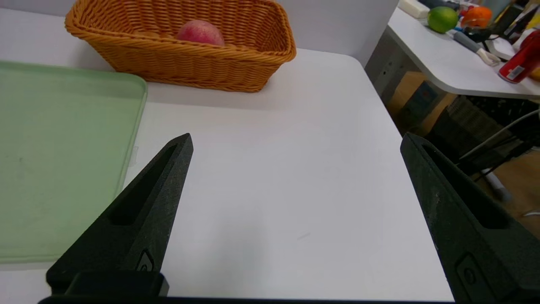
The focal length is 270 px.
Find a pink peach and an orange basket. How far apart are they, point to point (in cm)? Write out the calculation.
Pink peach: at (197, 31), depth ≈ 38.5 cm
Orange basket: at (235, 66), depth ≈ 38.1 cm
Difference in the image plane ≈ 7.5 cm
Depth difference = 38.5 - 38.1 = 0.4 cm
Straight-line distance = √(difference in the image plane² + depth difference²) = √(7.5² + 0.4²) = 7.5 cm
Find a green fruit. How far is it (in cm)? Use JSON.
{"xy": [441, 16], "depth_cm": 77.0}
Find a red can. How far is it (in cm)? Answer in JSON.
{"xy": [524, 62], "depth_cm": 65.2}
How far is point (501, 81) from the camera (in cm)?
68.3
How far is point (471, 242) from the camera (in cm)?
7.4
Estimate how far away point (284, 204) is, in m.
0.324
